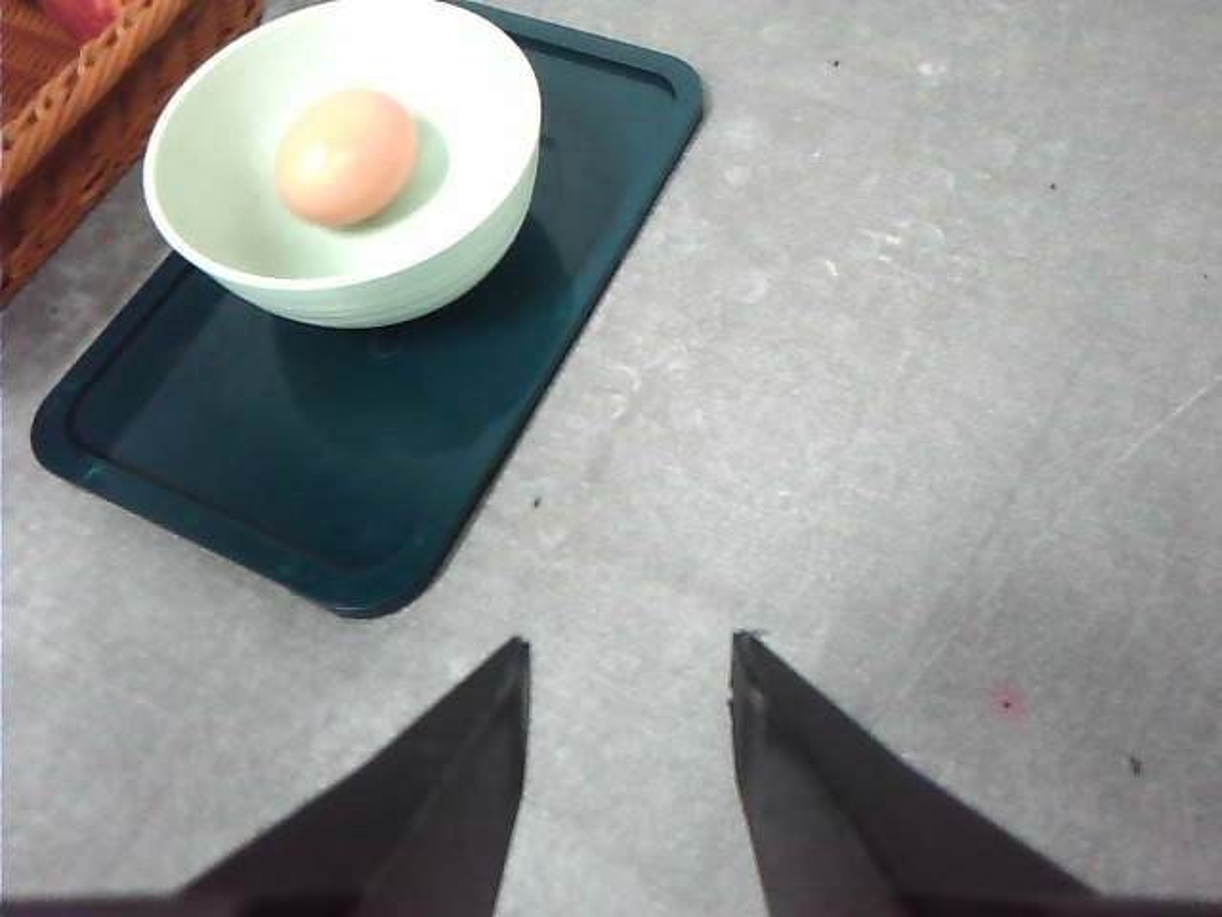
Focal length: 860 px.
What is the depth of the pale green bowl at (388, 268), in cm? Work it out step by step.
Actual size ~ 12.7 cm
Opposite edges: (146, 163), (535, 163)
Size in the image = 535 - 146 = 389 px
Distance from the camera = focal length * actual size / size in the image = 860 * 12.7 / 389 = 28.1 cm
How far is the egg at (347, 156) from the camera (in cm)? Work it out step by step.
Actual size ~ 5.6 cm
Opposite edges: (293, 211), (399, 104)
Size in the image = sqrt((399 - 293)**2 + (211 - 104)**2) = 151 px
Distance from the camera = focal length * actual size / size in the image = 860 * 5.6 / 151 = 31.9 cm
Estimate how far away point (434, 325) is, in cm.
32.4
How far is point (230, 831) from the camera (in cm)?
25.1
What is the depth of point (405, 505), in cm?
29.0
